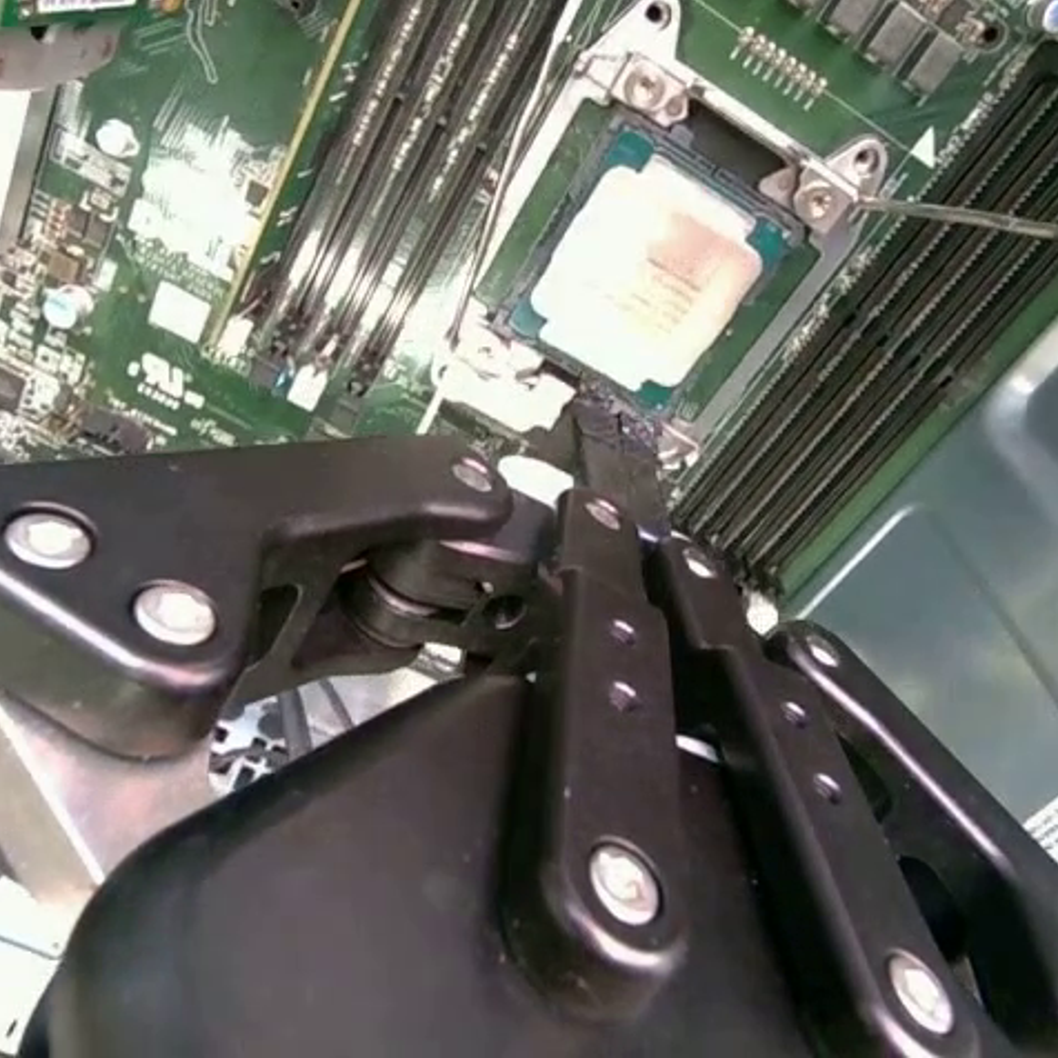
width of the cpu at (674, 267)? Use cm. It measures about 4.4 centimetres.
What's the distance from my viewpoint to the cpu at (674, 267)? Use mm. Close to 202 millimetres.
